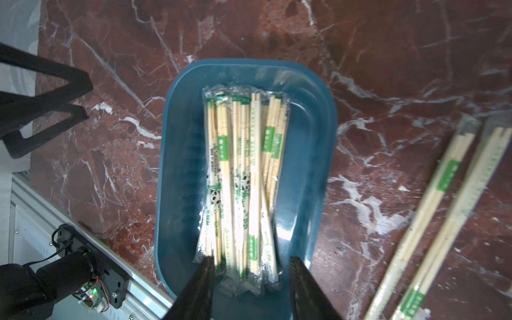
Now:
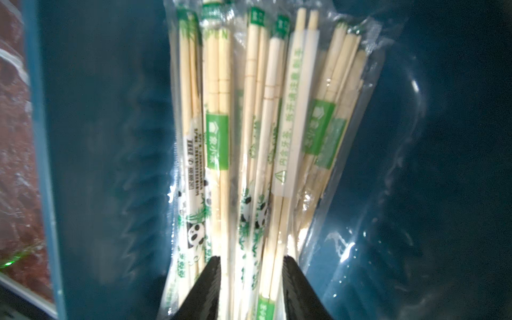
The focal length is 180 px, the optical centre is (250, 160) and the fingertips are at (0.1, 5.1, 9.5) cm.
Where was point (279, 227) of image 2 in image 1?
[254, 189]
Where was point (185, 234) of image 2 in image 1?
[209, 197]
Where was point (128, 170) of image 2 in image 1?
[184, 166]
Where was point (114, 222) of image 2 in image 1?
[176, 190]
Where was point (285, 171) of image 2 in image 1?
[254, 159]
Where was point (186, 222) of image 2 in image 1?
[210, 190]
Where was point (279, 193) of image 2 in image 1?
[253, 171]
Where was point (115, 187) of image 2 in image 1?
[178, 174]
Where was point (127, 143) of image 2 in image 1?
[185, 153]
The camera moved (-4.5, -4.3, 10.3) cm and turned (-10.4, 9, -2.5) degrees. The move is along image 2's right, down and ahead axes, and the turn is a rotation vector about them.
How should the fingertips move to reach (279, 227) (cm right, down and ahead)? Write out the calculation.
In image 1: (254, 189)
Lens distortion: small
Without the rotation = (254, 189) rotated by (10.4, -9, 2.5) degrees = (225, 156)
Disparity in y = 156 − 227 = -71 px
Pixels from centre = 156 − 160 = -4 px
Depth = (focal length × move down − pixels from centre × move ahead) ÷ disparity = (180 × (-4.3) − (-4) × 10.3) ÷ (-71) = (-774 − (-41.2)) ÷ (-71) = -732.8 ÷ (-71) = 10.3 cm
Right of the camera ≈ 1.7 cm
Down from the camera ≈ 3.5 cm
Offset = (right, down, depth) − fingertips = (1.7, 3.5, 10.3) − (0.1, 5.1, 9.5) = (1.6, -1.6, 0.8) cm
Would closing now pinch that exact spot? maybe
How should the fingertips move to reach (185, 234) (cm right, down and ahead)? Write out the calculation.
In image 1: (209, 197)
Lens distortion: small
Without the rotation = (209, 197) rotated by (10.4, -9, 2.5) degrees = (178, 162)
Disparity in y = 162 − 234 = -72 px
Pixels from centre = 162 − 160 = 2 px
Depth = (focal length × move down − pixels from centre × move ahead) ÷ disparity = (180 × (-4.3) − 2 × 10.3) ÷ (-72) = (-774 − 20.6) ÷ (-72) = -794.6 ÷ (-72) = 11.0 cm
Right of the camera ≈ -4.0 cm
Down from the camera ≈ 4.2 cm
Offset = (right, down, depth) − fingertips = (-4.0, 4.2, 11.0) − (0.1, 5.1, 9.5) = (-4.1, -0.9, 1.5) cm
Would closing now pinch that exact spot? no
